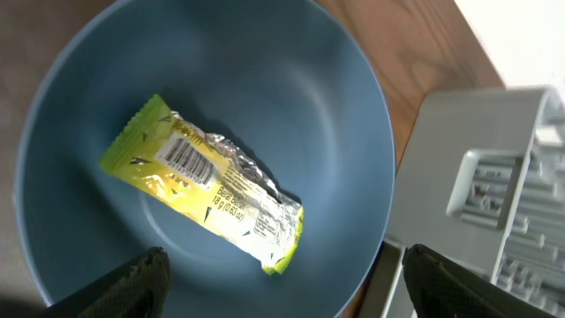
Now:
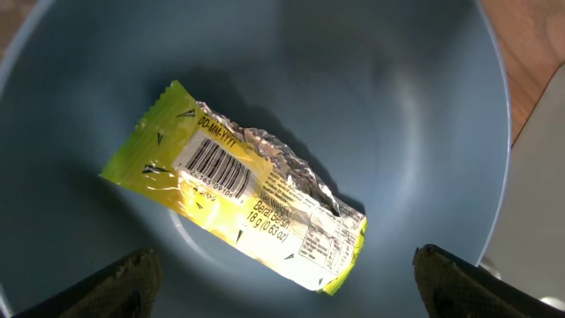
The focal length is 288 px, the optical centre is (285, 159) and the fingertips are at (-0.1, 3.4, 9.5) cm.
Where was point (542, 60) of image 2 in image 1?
[413, 92]
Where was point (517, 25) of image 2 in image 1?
[394, 67]
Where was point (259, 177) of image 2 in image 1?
[219, 169]
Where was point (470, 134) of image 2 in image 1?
[367, 136]
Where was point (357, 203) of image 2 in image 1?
[295, 196]
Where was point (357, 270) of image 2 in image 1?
[299, 252]
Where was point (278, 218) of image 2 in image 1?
[236, 201]
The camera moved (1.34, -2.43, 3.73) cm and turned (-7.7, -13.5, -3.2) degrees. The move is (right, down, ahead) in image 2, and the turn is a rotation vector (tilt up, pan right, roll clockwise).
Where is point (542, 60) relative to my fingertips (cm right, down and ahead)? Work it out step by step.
Same point in image 1: (413, 92)
Lens distortion: small, but the shift is too small to rely on once the turn is undone
Estimated depth ≈ 20.4 cm
Right of the camera ≈ 18.5 cm
Down from the camera ≈ -7.1 cm
Offset = (right, down, depth) − fingertips = (18.5, -7.1, 20.4) − (-0.1, 3.4, 9.5) = (18.6, -10.5, 10.9) cm
Between the fingers? no
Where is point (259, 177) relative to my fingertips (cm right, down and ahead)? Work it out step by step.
Same point in image 1: (219, 169)
Lens distortion: small
Without the rotation = (219, 169) rotated by (7.7, 13.5, 3.2) degrees = (289, 129)
Parallax in y = 129 − 177 = -48 px
Pixels from centre = 129 − 159 = -30 px
Depth = (focal length × move down − pixels from centre × move ahead) / parallax = (288 × (-2.43) − (-30) × 3.73) / (-48) = (-699.84 − (-111.9)) / (-48) = -587.94 / (-48) = 12.2 cm
Right of the camera = (x − centre x) × depth / focal length = (259 − 285) × 12.2 / 288 = -1.1 cm
Down from the camera = (y − centre y) × depth / focal length = (177 − 159) × 12.2 / 288 = 0.8 cm
Offset = (right, down, depth) − fingertips = (-1.1, 0.8, 12.2) − (-0.1, 3.4, 9.5) = (-1.0, -2.6, 2.7) cm
Between the fingers? no
